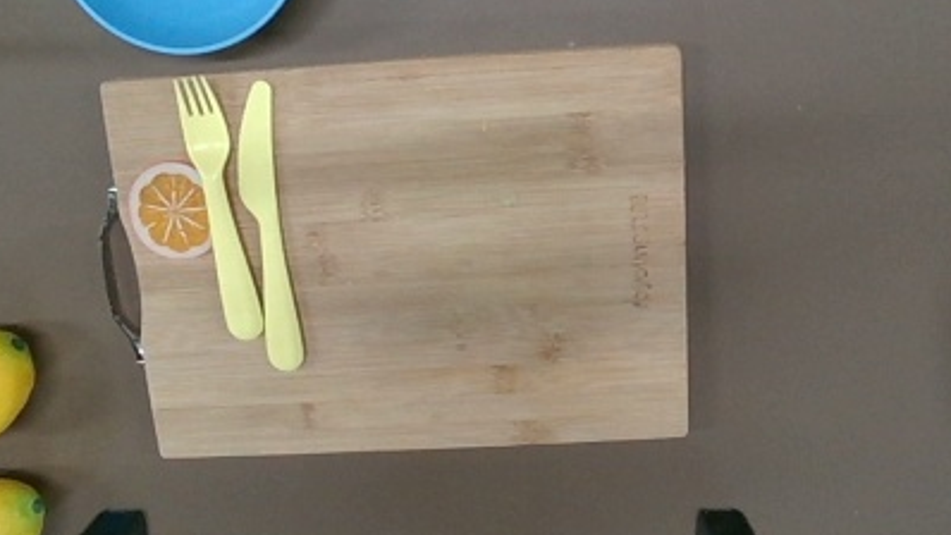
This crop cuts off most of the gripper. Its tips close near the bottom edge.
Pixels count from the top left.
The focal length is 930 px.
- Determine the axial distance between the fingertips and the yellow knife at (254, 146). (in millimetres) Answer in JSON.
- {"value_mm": 373}
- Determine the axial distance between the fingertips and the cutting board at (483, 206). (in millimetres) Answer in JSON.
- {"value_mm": 375}
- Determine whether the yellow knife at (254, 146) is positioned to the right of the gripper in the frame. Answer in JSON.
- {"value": false}
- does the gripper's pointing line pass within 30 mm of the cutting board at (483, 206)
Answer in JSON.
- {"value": true}
